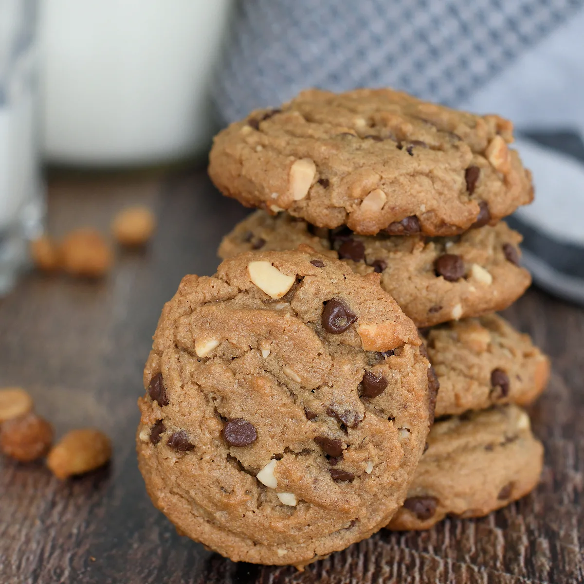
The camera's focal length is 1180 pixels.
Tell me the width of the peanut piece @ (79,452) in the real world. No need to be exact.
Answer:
About 1 cm, judging by the image.
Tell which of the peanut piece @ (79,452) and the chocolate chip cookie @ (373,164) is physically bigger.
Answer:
Probably the chocolate chip cookie.
